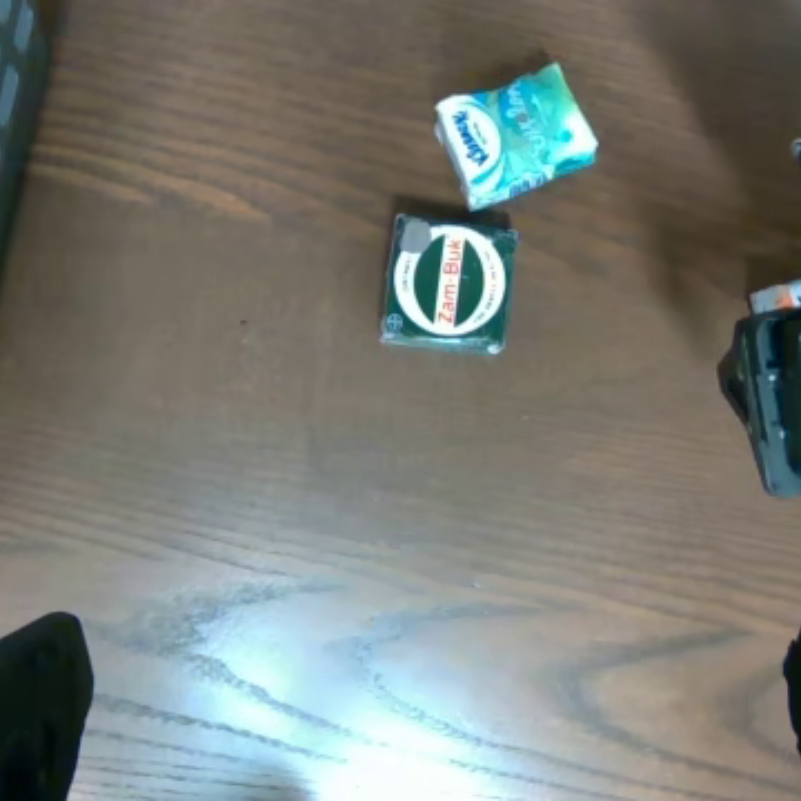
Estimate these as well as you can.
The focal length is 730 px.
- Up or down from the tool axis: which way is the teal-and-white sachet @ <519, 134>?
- Up.
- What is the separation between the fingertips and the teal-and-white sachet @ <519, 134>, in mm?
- 314 mm.
